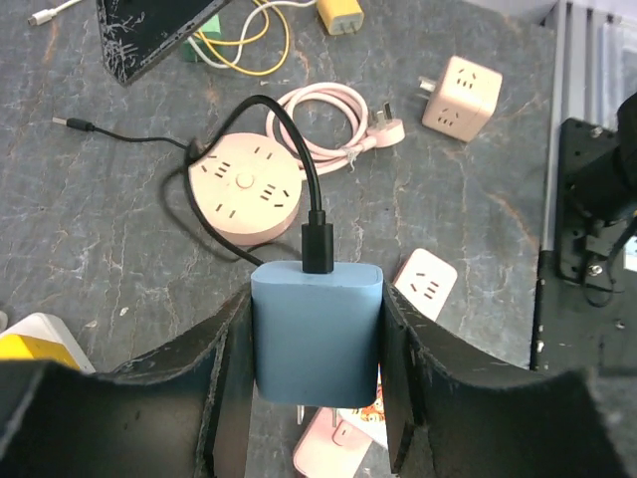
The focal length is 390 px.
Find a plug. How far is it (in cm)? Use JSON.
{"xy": [317, 334], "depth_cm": 11.9}
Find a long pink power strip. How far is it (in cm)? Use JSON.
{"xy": [328, 449], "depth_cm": 28.0}
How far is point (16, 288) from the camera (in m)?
0.314
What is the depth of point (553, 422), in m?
0.039
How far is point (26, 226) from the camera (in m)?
0.332
